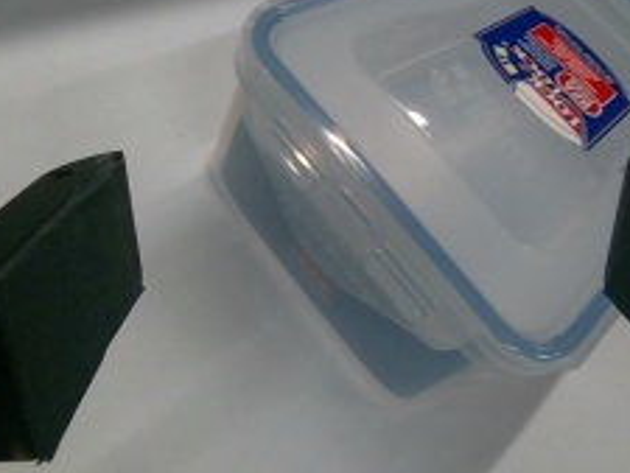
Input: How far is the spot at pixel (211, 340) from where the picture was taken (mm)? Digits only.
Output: 188
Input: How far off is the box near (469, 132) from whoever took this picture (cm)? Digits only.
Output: 16.7
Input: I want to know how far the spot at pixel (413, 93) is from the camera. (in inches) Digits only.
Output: 6.6
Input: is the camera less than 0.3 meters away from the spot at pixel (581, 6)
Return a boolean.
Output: True
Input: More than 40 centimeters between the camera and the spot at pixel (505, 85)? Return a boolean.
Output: False
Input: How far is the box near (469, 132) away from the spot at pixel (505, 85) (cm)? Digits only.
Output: 2.8
